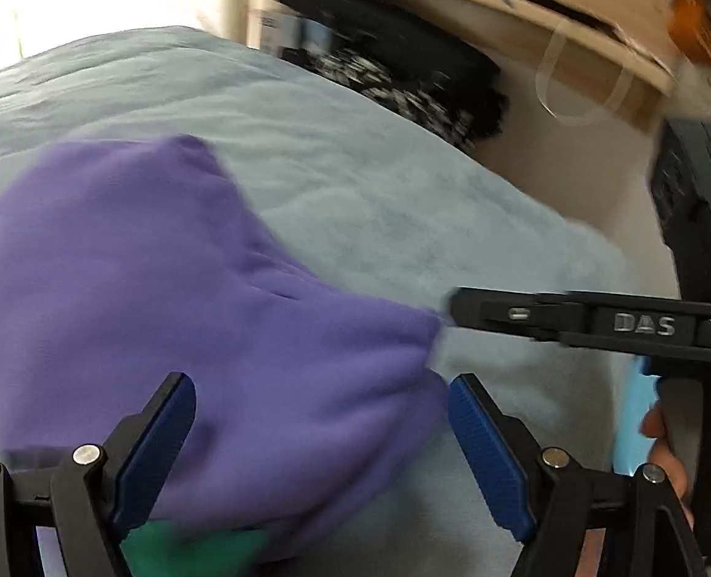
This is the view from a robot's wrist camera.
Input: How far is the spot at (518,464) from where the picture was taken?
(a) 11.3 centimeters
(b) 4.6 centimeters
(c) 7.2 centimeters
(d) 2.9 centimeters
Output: c
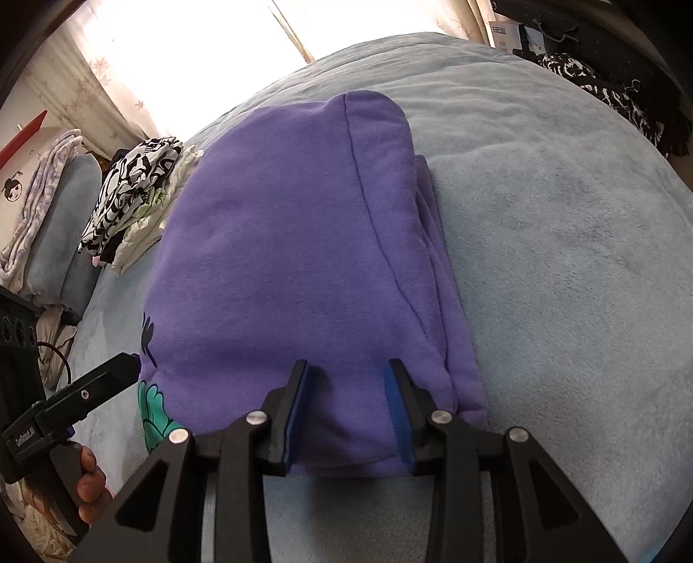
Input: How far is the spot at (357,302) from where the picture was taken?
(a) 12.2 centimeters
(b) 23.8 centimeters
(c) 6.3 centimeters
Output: a
